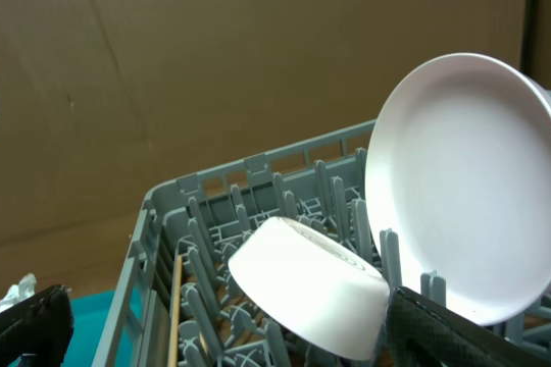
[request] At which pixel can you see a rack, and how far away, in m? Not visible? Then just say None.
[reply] (159, 204), 0.431 meters
